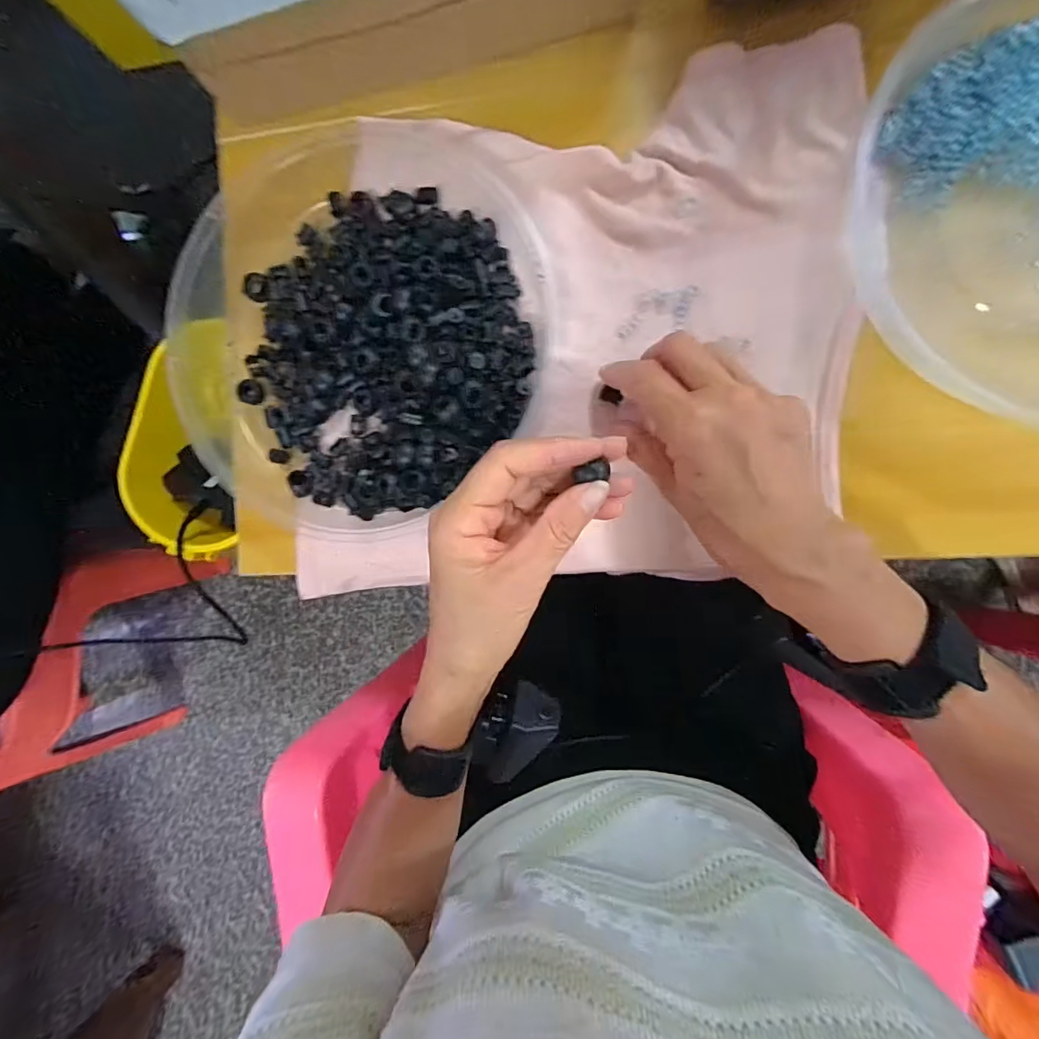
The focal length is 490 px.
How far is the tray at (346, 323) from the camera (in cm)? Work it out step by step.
Endpoints: (377, 118), (377, 528)
True span ≈ 25.5 cm
Span in pixels = 528 - 118 = 410 px
Depth = focal length × true span / span in pixels = 490 × 25.5 / 410 = 30.5 cm
